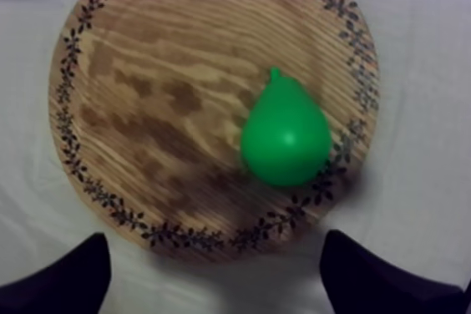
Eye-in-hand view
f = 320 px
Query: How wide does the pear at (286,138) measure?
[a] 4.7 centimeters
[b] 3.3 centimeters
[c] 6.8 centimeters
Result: c
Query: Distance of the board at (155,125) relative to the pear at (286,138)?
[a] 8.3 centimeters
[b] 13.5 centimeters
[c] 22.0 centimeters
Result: b
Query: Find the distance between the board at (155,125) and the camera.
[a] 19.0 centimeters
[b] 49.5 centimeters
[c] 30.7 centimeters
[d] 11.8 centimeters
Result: c
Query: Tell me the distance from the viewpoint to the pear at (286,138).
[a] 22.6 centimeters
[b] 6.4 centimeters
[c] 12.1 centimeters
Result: a
